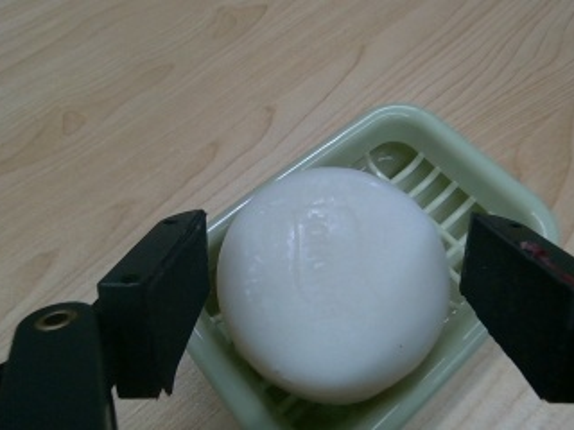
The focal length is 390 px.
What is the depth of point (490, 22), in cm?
22.0
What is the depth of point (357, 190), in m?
0.112
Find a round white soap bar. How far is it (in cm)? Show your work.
Position in the image: (332, 275)
Endpoints: (235, 219), (429, 348)
Size in pixels = √((429 - 235)² + (348 - 219)²) = 233 px
Real size ≈ 6.1 cm
Distance from the camera = focal length × real size / size in pixels = 390 × 6.1 / 233 = 10.2 cm
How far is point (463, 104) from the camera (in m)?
0.193
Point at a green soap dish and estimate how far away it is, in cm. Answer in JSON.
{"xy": [397, 144], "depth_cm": 15.4}
